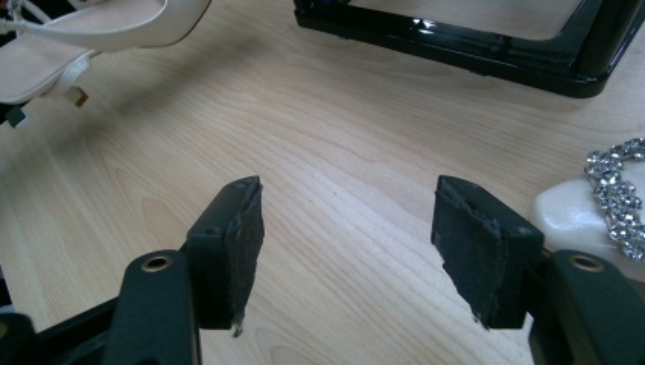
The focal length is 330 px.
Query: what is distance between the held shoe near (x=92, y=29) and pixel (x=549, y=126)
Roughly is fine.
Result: Somewhere around 35cm.
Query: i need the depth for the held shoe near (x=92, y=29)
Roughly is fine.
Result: I'd estimate 27cm.
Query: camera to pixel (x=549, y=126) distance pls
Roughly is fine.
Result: Looks like 20cm.
